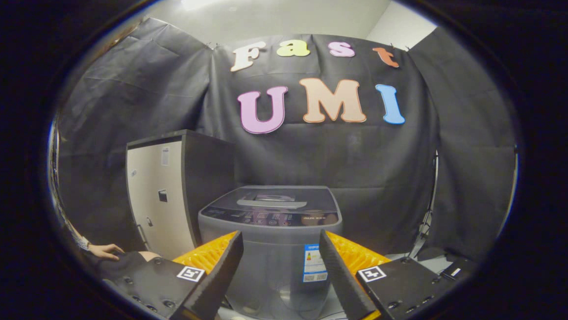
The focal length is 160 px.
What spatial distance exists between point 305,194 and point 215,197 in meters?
0.29

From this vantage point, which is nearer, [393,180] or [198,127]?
[393,180]

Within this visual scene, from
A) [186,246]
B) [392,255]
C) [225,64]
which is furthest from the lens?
[225,64]

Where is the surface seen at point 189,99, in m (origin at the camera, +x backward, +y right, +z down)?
(-0.791, -0.572, -0.434)

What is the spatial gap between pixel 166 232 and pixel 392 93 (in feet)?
4.16

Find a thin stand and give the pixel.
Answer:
(427, 218)

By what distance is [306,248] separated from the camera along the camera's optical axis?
0.29 m

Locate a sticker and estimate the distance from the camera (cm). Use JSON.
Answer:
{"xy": [314, 262], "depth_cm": 28.3}

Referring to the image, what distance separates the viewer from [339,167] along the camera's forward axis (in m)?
0.75

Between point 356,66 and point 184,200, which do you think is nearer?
point 184,200

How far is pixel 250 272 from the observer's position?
29.6cm

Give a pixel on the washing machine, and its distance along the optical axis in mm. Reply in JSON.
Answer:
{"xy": [269, 253], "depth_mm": 293}

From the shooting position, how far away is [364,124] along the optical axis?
0.73 metres

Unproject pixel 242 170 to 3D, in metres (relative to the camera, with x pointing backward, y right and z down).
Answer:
(-0.871, -0.229, 0.065)

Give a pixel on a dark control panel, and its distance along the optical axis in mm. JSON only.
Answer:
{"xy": [269, 217], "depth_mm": 349}

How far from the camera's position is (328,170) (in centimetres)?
75.6

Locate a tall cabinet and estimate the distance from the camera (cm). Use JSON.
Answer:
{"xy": [165, 203], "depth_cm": 36.0}

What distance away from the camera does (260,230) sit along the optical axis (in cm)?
30.2

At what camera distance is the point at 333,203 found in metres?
0.41

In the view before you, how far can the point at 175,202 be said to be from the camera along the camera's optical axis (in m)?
0.35

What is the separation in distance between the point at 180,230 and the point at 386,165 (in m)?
0.92

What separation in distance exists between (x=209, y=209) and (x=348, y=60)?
3.626ft
